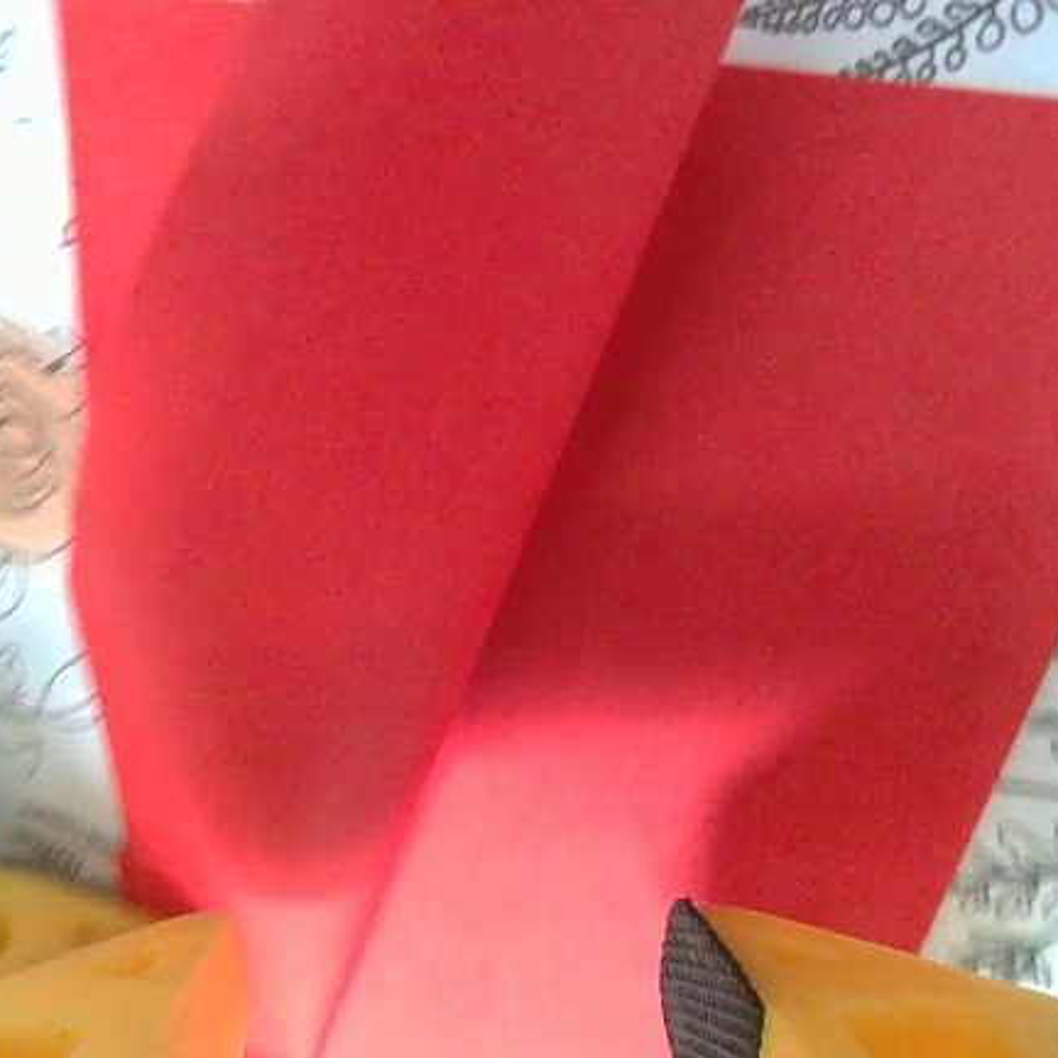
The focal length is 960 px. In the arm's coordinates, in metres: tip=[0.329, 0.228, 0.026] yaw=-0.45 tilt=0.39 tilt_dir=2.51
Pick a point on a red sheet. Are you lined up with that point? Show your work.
Red sheet: pixel (718, 637)
Where the gripper would land: (509, 863)
Error right in the image ≈ 0.020 m
Error up in the image ≈ 0.031 m
Image right, in the arm's axes = (cos(yaw), sin(yaw)) = (cos(-0.45), sin(-0.45)) = (0.900, -0.435)
Image up, in the arm's axes = (-sin(yaw), cos(yaw)) = (0.435, 0.900)
Move = error right × image right + error up × image up = 0.020 × (0.900, -0.435) + 0.031 × (0.435, 0.900) = (0.031, 0.019) m
Target = tip + move = (0.329, 0.228) + (0.031, 0.019) = (0.360, 0.247) m
Length of the move = √(0.031² + 0.019²) = 0.036 m
Lined up (within 0.02 m)? 0.036 ≥ 0.02, so no
